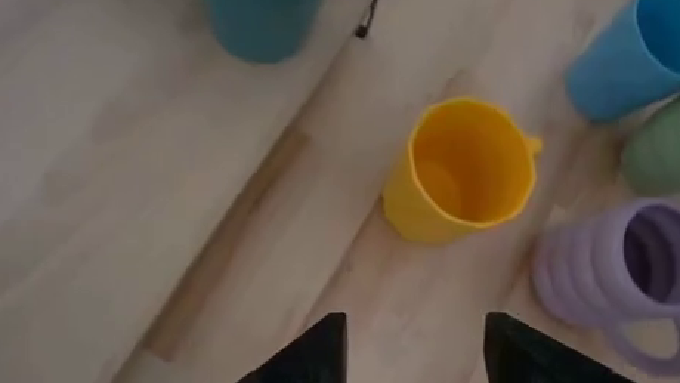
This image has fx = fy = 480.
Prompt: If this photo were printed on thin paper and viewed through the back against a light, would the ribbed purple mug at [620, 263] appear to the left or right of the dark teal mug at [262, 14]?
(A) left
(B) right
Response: A

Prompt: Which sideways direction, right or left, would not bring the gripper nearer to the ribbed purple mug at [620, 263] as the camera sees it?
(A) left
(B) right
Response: A

